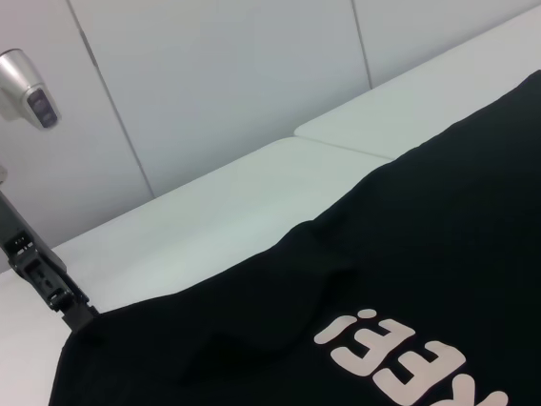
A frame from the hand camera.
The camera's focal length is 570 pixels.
Query: Out of point (128,193) and point (434,285), which is closer in?
Result: Pretty sure it's point (434,285).
Query: Out of point (218,192) and point (271,70), which is closer in?
Result: Pretty sure it's point (218,192).
Query: Along the viewing direction, how far away is point (517,67)? Give it in cm. A rough figure will do.
Result: Around 80 cm.
Query: Any idea how far point (434,285) is from point (130,136)? Give it in cm. A rough figure will do.
Result: Straight line: 50 cm.
Query: Could you estimate how far point (130,136) is from the camera? Give it in cm. A rough figure will do.
Result: The camera is 79 cm from point (130,136).
Query: Could you check if point (92,48) is closer to the camera than 140 cm? Return a boolean.
Result: True
Query: how far is point (271,70) from point (92,48) in real life
Give it in cm. A rough figure will do.
Result: About 25 cm.
